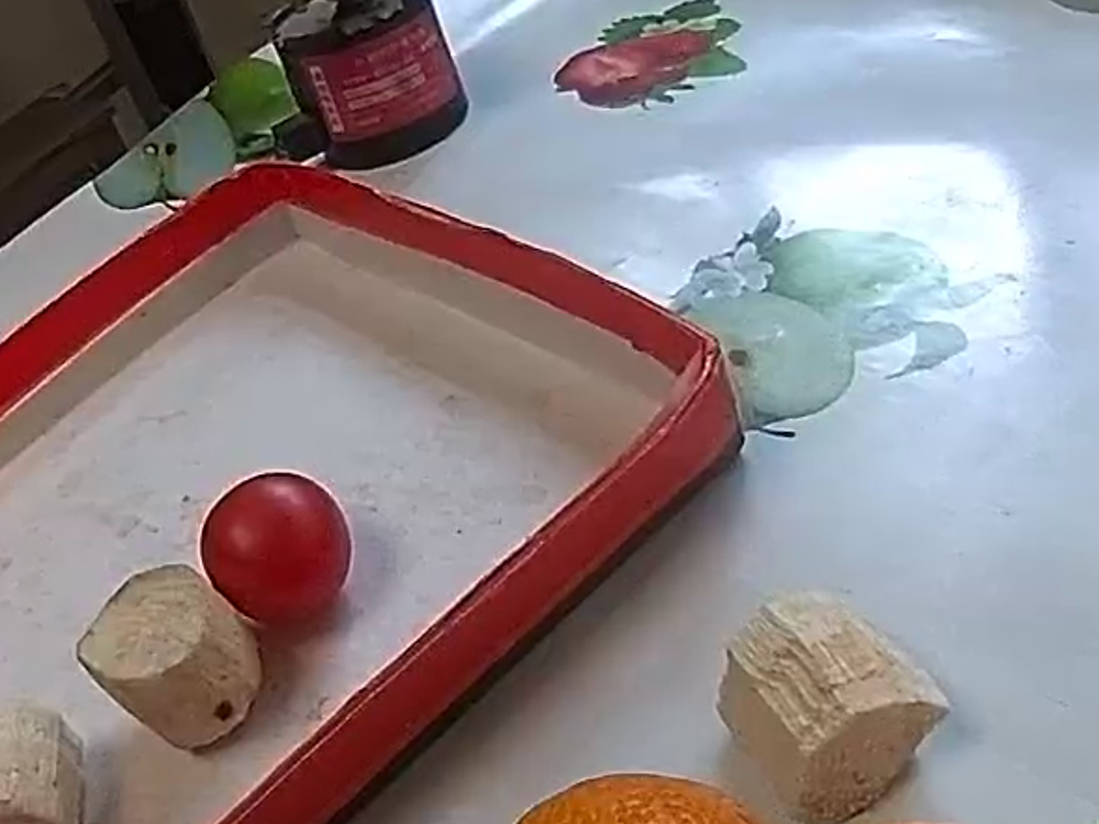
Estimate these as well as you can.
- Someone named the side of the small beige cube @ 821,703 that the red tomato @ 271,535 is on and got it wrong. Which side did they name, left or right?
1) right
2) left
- 1
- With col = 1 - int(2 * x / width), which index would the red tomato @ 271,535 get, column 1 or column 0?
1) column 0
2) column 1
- 2
